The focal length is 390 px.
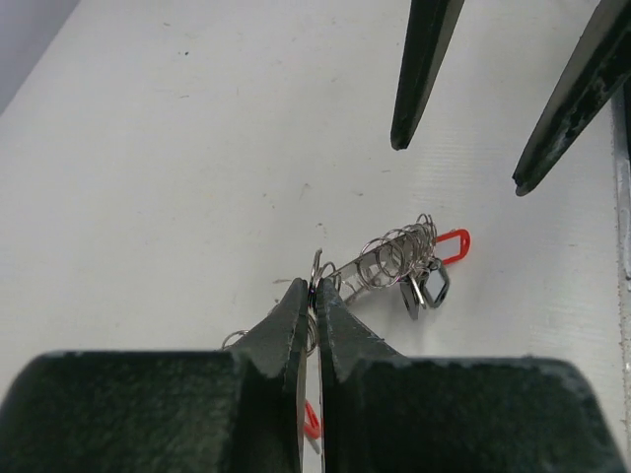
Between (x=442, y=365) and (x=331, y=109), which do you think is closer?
(x=442, y=365)

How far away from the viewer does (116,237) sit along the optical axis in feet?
1.226

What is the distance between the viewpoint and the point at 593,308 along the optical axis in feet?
0.816

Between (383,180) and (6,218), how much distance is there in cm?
41.4

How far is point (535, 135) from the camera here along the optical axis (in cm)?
10.5

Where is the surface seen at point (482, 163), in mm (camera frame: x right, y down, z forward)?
(135, -63, 312)

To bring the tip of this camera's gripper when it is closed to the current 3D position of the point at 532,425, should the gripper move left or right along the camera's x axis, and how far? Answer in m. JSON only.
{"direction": "right", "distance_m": 0.017}

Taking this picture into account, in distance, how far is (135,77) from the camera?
478 millimetres

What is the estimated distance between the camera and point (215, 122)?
40.8 cm

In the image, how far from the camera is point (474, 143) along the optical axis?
0.321m

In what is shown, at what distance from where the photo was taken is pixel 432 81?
0.114m

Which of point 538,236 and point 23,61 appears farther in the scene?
point 23,61

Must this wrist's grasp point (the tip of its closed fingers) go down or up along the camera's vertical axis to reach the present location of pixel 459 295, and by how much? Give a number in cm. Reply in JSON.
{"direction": "down", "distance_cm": 2.1}

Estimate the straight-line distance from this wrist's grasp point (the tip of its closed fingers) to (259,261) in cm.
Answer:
18.1

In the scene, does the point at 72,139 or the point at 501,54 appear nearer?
the point at 501,54

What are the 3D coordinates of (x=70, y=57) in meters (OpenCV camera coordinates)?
(-0.344, -0.256, 0.535)

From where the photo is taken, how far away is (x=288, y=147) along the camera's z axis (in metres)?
0.368

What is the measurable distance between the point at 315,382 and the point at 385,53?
0.372m

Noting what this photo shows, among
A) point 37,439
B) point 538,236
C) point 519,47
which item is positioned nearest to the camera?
point 37,439

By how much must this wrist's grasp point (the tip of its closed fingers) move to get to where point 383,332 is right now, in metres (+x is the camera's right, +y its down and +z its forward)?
(0.047, 0.047, 0.124)

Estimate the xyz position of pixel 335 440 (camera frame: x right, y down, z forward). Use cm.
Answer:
(0.3, 3.2, 6.1)

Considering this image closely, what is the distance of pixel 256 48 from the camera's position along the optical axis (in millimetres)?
443

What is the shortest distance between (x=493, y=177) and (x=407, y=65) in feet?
0.759

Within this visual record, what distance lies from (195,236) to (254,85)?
183 mm

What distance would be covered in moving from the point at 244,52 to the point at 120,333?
13.00 inches

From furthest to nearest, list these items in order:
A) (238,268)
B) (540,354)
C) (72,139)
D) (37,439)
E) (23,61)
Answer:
(23,61), (72,139), (238,268), (540,354), (37,439)

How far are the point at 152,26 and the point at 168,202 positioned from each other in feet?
0.989
